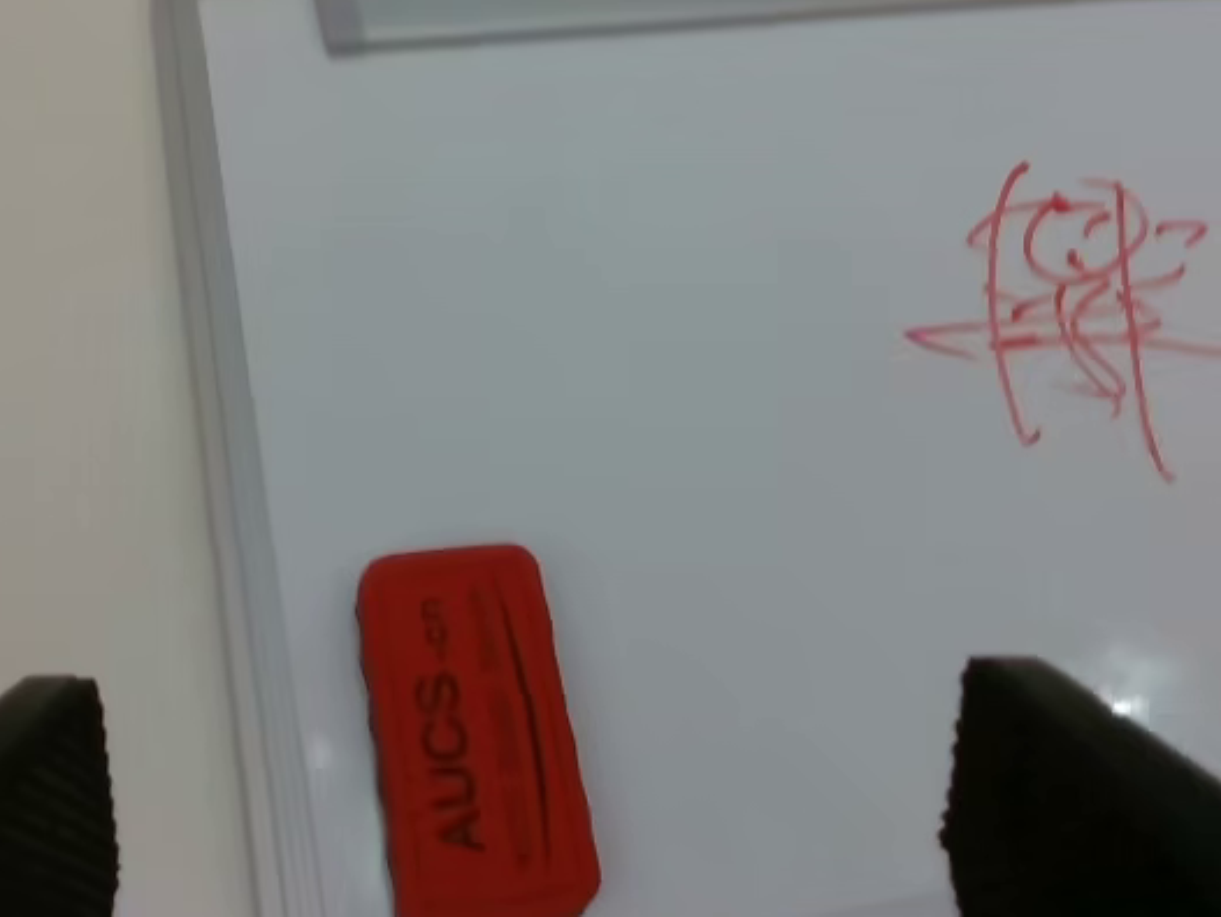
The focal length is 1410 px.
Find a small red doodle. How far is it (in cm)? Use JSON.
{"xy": [1080, 307], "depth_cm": 53.1}
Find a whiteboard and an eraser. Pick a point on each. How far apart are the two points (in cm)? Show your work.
Whiteboard: pixel (616, 302), depth ≈ 51.0 cm
Eraser: pixel (488, 822), depth ≈ 39.7 cm
Difference across the image ≈ 15.7 cm
Depth difference = 51.0 − 39.7 = 11.3 cm
Distance = √(difference across the image² + depth difference²) = √(15.7² + 11.3²) = 19.3 cm
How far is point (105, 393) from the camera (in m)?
0.47
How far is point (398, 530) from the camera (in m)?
0.46
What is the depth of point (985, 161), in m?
0.56
